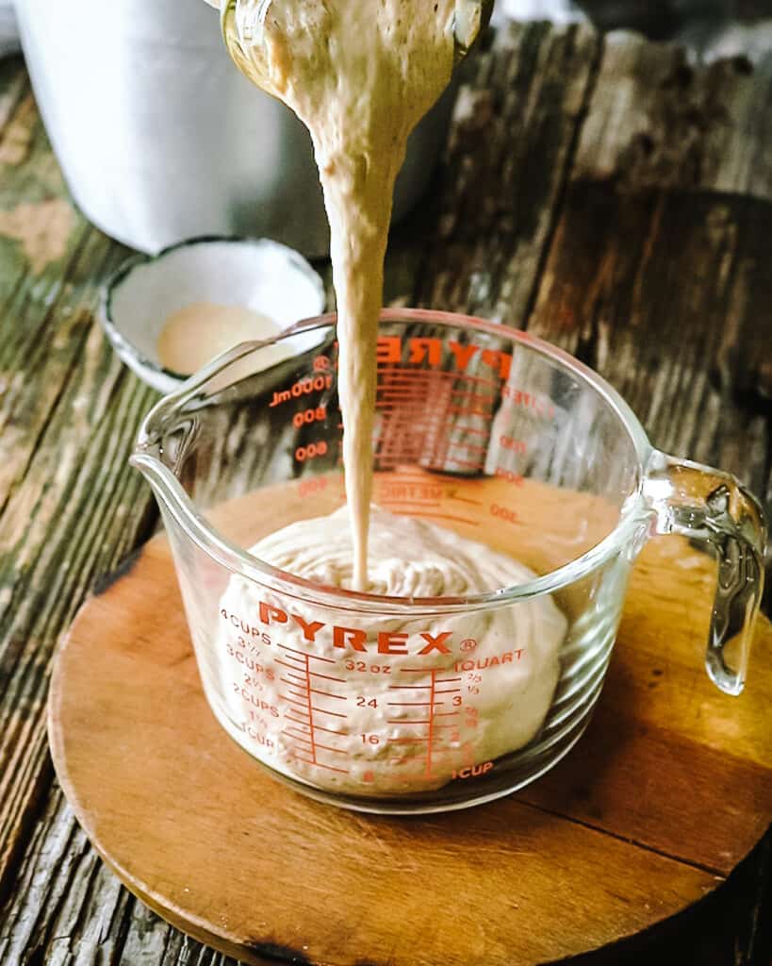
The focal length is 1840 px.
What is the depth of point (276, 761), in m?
0.579
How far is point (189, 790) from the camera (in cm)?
58.1
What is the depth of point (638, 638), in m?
0.633
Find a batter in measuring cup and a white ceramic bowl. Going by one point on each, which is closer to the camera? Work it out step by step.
Batter in measuring cup: pixel (384, 664), depth ≈ 55.6 cm
White ceramic bowl: pixel (202, 282), depth ≈ 79.9 cm
Comparison: 55.6 < 79.9
Answer: batter in measuring cup
